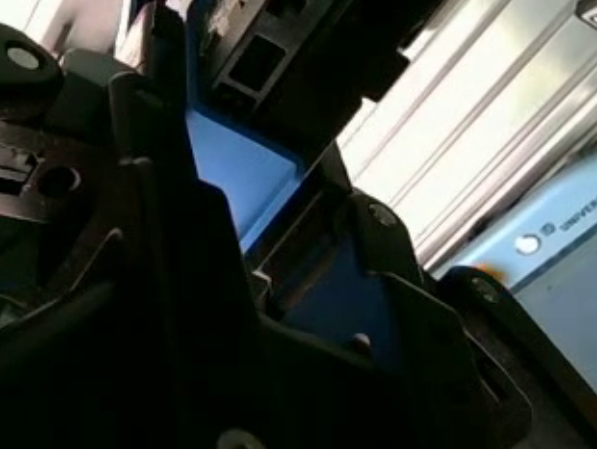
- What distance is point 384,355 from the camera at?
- It's about 10.1 cm away.
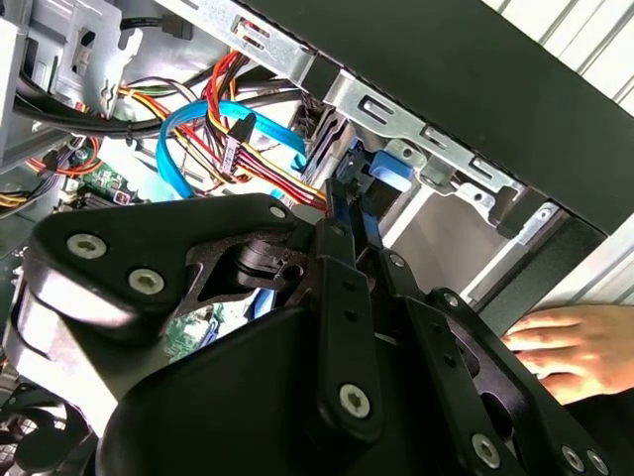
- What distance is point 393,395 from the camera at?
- It's about 7.9 cm away.
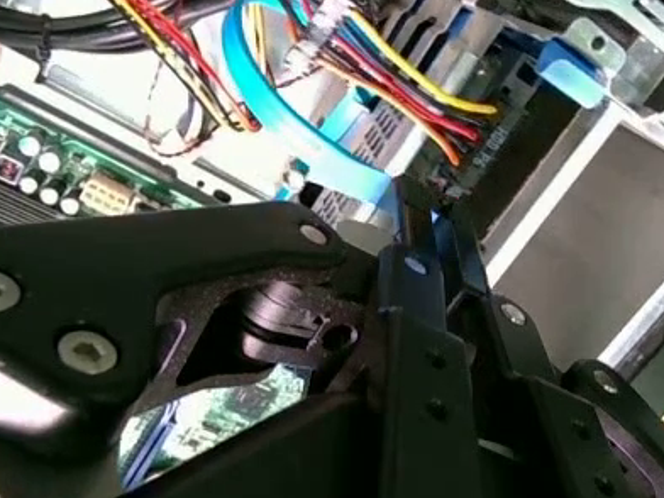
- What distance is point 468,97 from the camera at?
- It's about 16.8 cm away.
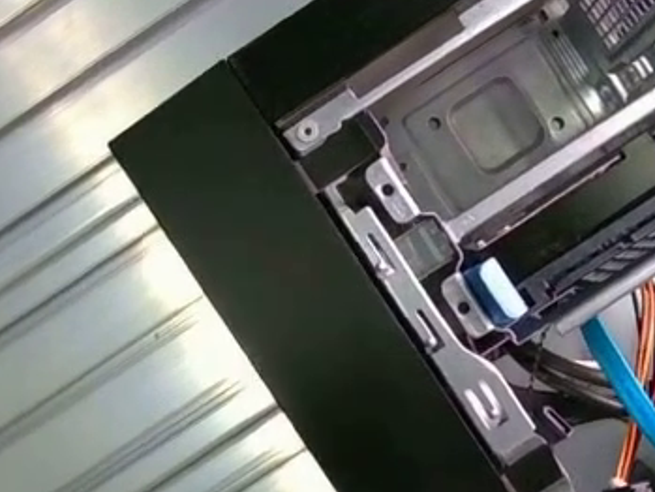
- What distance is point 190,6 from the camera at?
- It's about 36.3 cm away.
